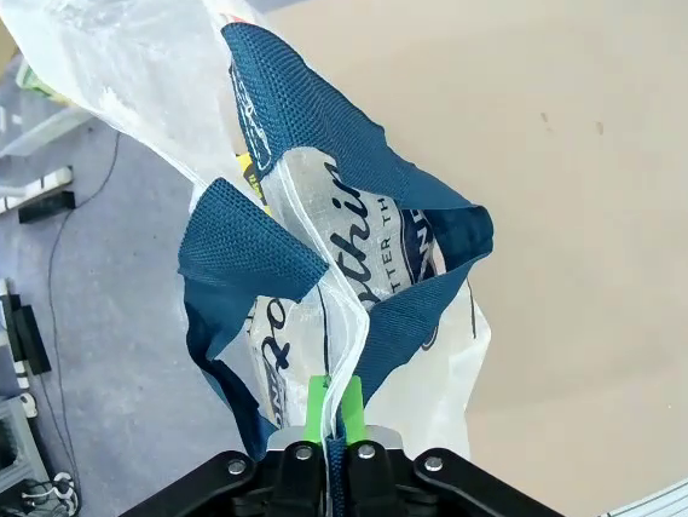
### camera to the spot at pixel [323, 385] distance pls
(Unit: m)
0.128

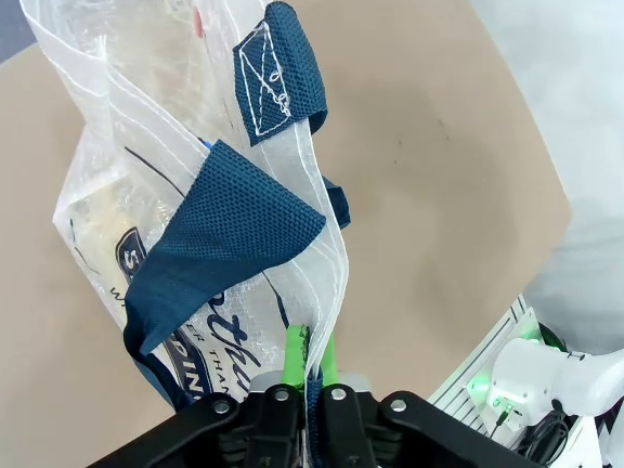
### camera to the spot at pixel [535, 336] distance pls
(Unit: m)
0.759

